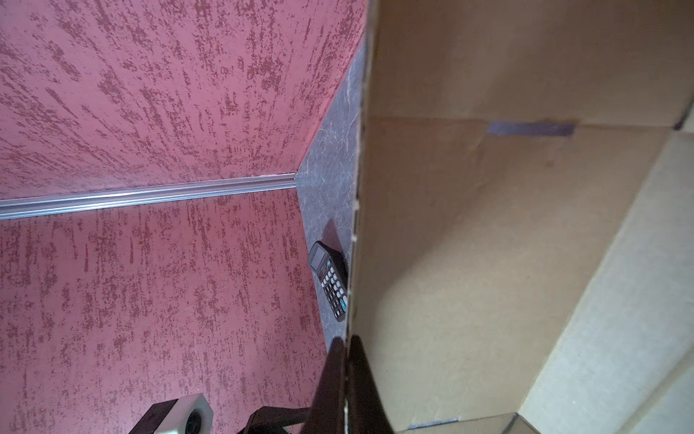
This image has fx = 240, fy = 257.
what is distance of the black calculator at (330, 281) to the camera 50.6 cm.
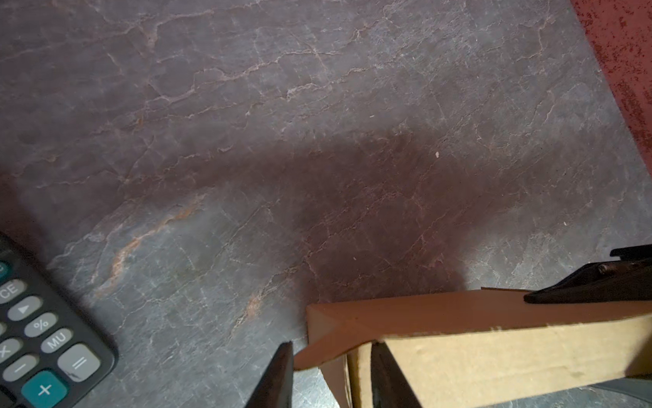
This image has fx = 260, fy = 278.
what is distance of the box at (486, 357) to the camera 12.6 cm.
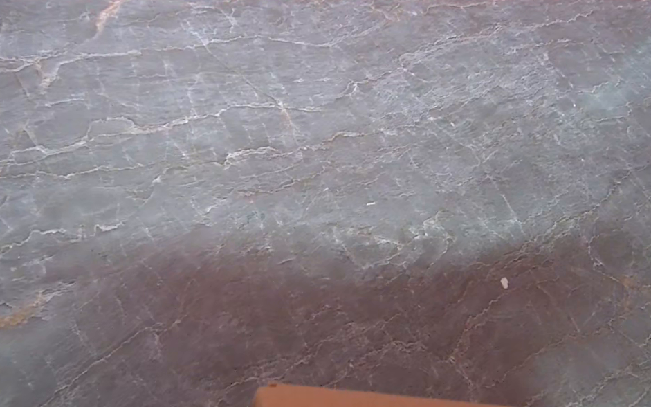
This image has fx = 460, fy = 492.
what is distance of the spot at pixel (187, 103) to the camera 32.9 cm.
